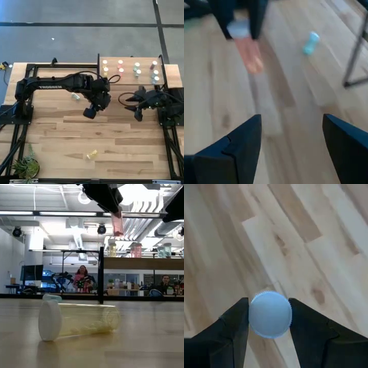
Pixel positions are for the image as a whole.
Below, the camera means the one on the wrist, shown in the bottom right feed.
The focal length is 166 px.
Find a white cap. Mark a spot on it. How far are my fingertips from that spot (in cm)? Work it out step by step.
Where the fingertips would meet: pixel (271, 306), depth ≈ 11.0 cm
White cap: pixel (269, 314), depth ≈ 9.5 cm
Forward = object depth - fingertip depth = 9.5 - 11.0 = -1.5 cm
Right of the fingertips ≈ -0.2 cm
Down from the fingertips ≈ 0.2 cm
Distance = sqrt(forward^2 + right^2 + down^2) = sqrt((-1.5)^2 + (-0.2)^2 + 0.2^2) = 1.5 cm
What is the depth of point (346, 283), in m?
0.305
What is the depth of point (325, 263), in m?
0.315
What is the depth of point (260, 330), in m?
0.094
